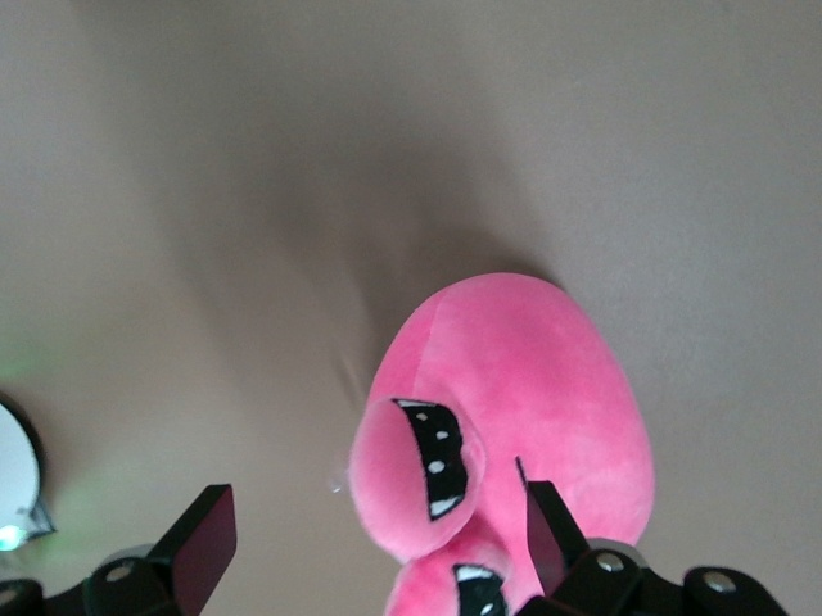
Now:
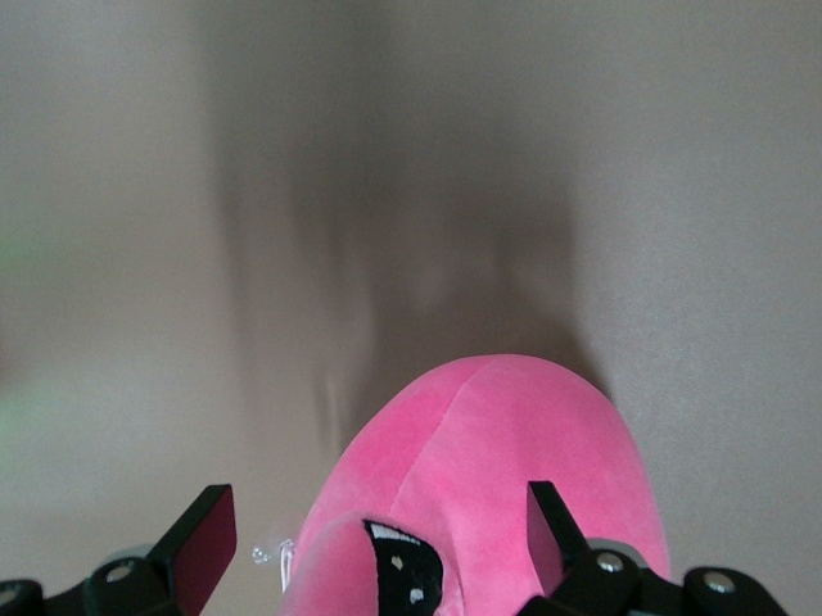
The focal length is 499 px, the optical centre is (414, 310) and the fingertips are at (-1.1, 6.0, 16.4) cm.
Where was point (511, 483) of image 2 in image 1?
[493, 351]
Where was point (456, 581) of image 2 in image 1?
[470, 427]
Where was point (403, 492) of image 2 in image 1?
[417, 384]
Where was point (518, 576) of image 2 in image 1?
[513, 413]
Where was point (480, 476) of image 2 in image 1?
[468, 355]
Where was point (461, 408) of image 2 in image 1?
[443, 317]
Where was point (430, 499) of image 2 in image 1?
[436, 383]
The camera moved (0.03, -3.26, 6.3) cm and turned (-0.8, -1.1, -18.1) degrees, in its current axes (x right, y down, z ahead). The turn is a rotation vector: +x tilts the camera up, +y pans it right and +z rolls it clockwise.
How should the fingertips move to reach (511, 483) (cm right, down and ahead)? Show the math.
Match in image 1: (493, 351)
Lens distortion: small
Corrected for the turn = (493, 351) rotated by (0.8, 1.1, 18.1) degrees = (487, 368)
Parallax in y = 368 − 483 = -115 px
Pixels from centre = 368 − 310 = 58 px
Depth = (focal length × move down − pixels from centre × move ahead) / parallax = (499 × (-3.26) − 58 × 6.3) / (-115) = (-1626.74 − 365.4) / (-115) = -1992.14 / (-115) = 17.3 cm
Right of the camera = (x − centre x) × depth / focal length = (511 − 414) × 17.3 / 499 = 3.4 cm
Down from the camera = (y − centre y) × depth / focal length = (483 − 310) × 17.3 / 499 = 6.0 cm
Offset = (right, down, depth) − fingertips = (3.4, 6.0, 17.3) − (-1.1, 6.0, 16.4) = (4.5, 0.0, 0.9) cm
Would the fingertips close on that exact spot? maybe
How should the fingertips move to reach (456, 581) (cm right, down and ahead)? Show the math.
Match in image 1: (470, 427)
Lens distortion: small
Corrected for the turn = (470, 427) rotated by (0.8, 1.1, 18.1) degrees = (441, 433)
Parallax in y = 433 − 581 = -148 px
Pixels from centre = 433 − 310 = 123 px
Depth = (focal length × move down − pixels from centre × move ahead) / parallax = (499 × (-3.26) − 123 × 6.3) / (-148) = (-1626.74 − 774.9) / (-148) = -2401.64 / (-148) = 16.2 cm
Right of the camera = (x − centre x) × depth / focal length = (456 − 414) × 16.2 / 499 = 1.4 cm
Down from the camera = (y − centre y) × depth / focal length = (581 − 310) × 16.2 / 499 = 8.8 cm
Offset = (right, down, depth) − fingertips = (1.4, 8.8, 16.2) − (-1.1, 6.0, 16.4) = (2.5, 2.8, -0.2) cm
Would the fingertips close on that exact spot? no
